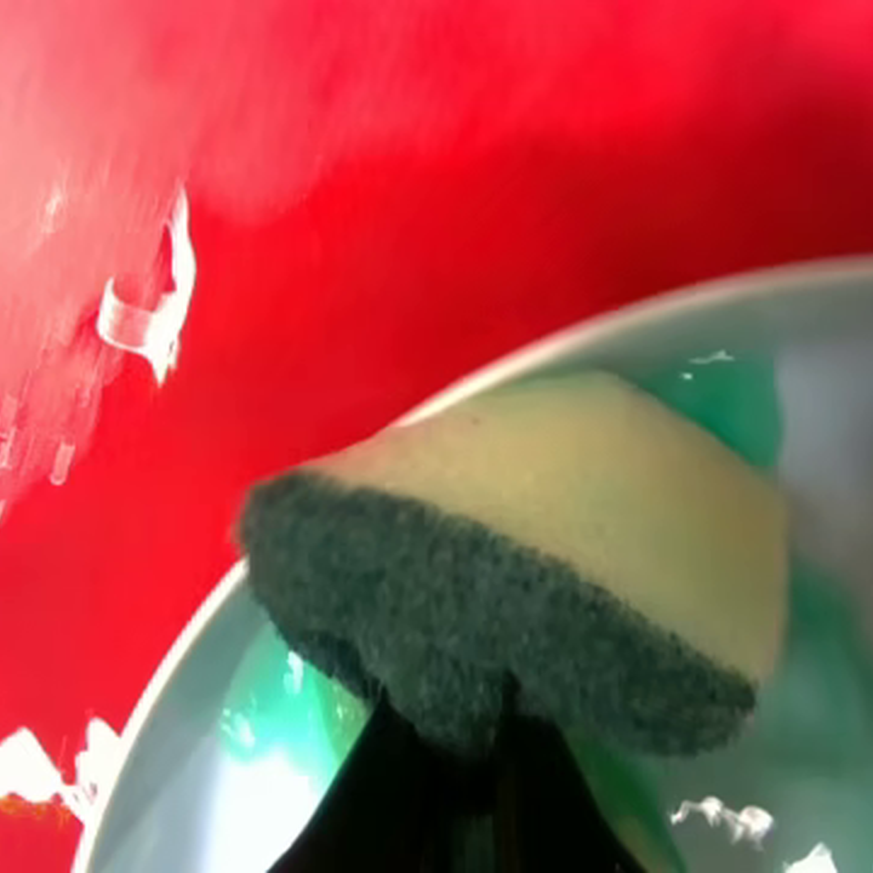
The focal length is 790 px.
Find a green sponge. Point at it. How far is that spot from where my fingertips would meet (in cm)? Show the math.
Where the fingertips would meet: pixel (457, 717), depth: about 9.5 cm
Green sponge: pixel (537, 544), depth: about 7.8 cm
Ahead = object depth - fingertip depth = 7.8 - 9.5 = -1.7 cm
Right of the fingertips: about 0.8 cm
Down from the fingertips: about -2.3 cm
Distance = sqrt(ahead^2 + right^2 + down^2) = sqrt((-1.7)^2 + 0.8^2 + (-2.3)^2) = 3.0 cm
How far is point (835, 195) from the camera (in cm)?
9.5
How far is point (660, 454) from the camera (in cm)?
9.0
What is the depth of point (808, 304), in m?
0.09
